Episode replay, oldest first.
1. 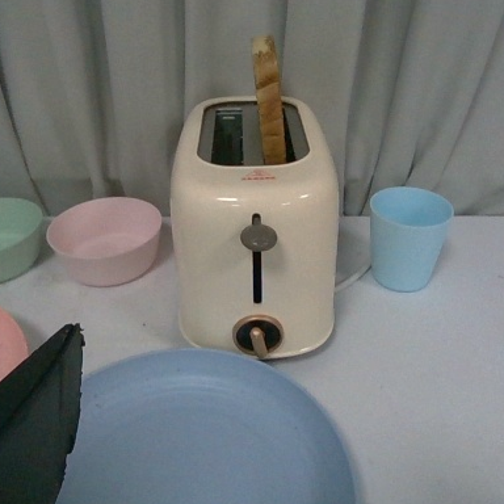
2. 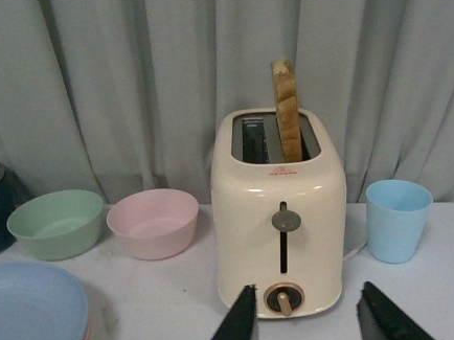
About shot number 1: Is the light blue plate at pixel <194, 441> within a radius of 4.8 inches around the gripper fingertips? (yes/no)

No

